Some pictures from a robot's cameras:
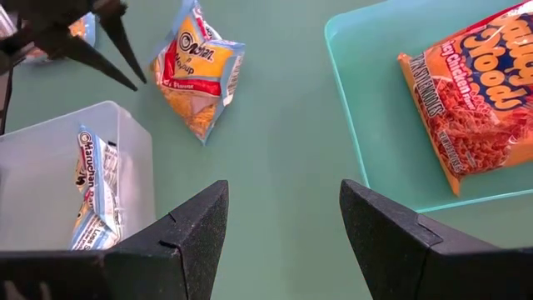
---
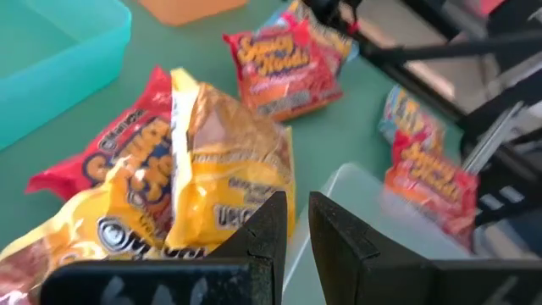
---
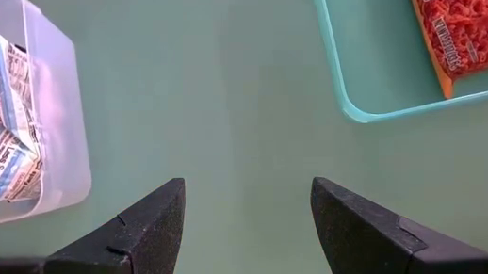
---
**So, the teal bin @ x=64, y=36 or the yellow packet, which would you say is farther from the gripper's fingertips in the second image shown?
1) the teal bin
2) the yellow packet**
1

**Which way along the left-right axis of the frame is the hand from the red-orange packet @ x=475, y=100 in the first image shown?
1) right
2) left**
2

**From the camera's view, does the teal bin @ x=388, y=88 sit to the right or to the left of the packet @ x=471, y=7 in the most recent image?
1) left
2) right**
1

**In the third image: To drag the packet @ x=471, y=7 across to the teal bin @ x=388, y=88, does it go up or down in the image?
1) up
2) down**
2

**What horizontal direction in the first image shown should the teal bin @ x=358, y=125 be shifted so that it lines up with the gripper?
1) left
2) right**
1

